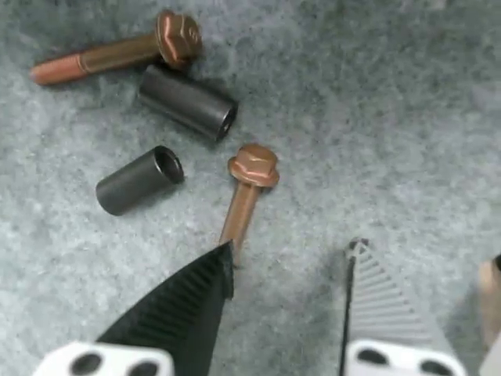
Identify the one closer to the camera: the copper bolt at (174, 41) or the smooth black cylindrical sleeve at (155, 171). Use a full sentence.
The copper bolt at (174, 41) and the smooth black cylindrical sleeve at (155, 171) differ in depth, and the closer of them is the copper bolt.
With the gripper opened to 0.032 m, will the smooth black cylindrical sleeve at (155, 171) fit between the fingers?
yes
